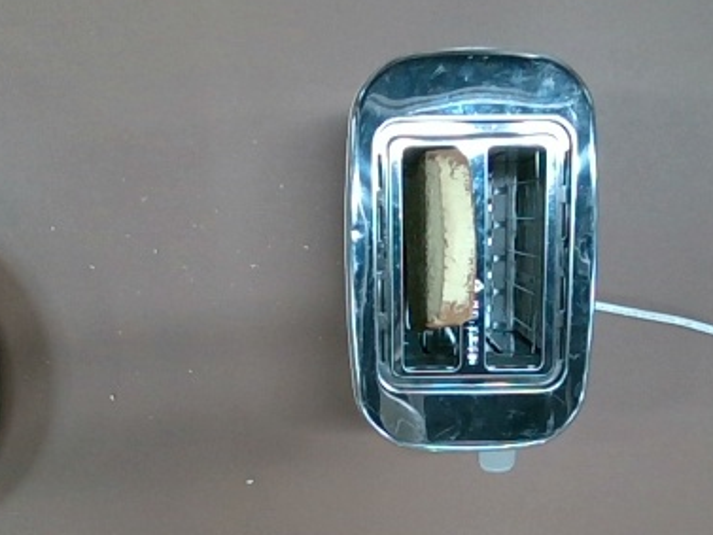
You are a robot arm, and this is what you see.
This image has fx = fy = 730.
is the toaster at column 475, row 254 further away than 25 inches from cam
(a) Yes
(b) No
(b)
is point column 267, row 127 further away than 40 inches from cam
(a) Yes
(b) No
(b)
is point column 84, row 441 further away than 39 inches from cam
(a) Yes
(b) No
(b)
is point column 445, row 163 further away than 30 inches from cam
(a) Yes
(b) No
(b)
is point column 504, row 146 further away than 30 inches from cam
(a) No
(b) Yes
(a)
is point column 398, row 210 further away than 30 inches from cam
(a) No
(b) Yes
(a)
